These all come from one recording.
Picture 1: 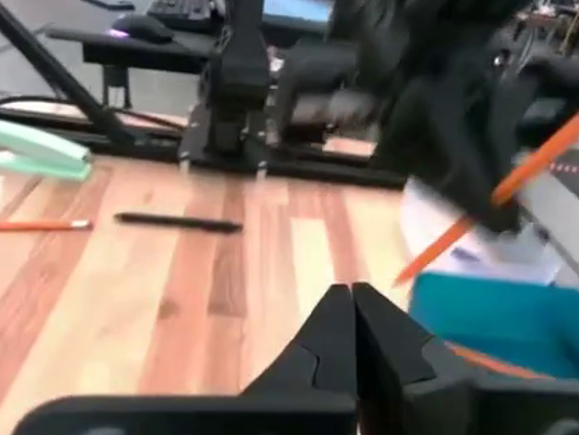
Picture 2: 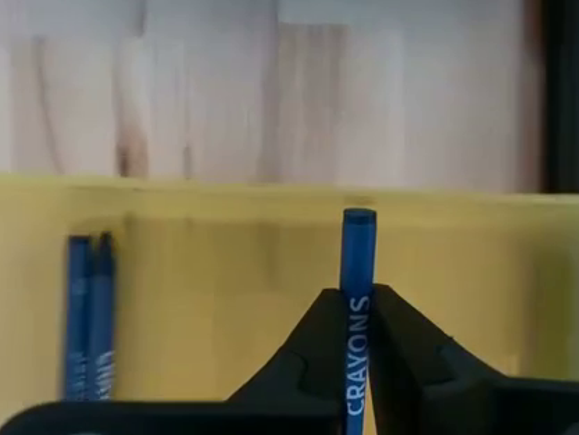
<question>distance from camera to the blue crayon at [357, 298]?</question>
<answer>Roughly 91 mm</answer>
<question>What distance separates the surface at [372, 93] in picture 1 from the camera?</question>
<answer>Roughly 229 mm</answer>
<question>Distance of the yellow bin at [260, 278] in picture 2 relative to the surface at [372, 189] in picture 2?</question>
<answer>Roughly 49 mm</answer>
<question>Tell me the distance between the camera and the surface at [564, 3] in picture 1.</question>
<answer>Roughly 4332 mm</answer>
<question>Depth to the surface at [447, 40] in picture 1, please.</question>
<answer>Roughly 233 mm</answer>
